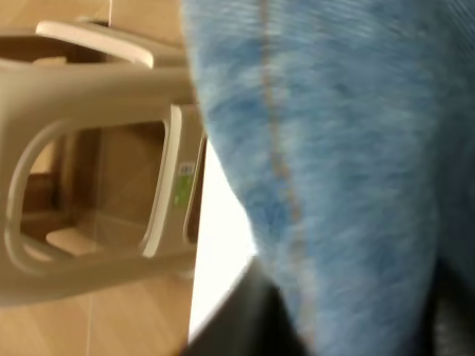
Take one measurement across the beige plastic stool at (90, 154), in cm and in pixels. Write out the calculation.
Physical size ≈ 30.9 cm
Endpoints: (90, 24), (90, 290)
Size in the image = 290 − 24 = 266 px
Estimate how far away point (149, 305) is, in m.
0.953
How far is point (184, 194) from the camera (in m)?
0.802
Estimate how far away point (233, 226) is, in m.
0.240
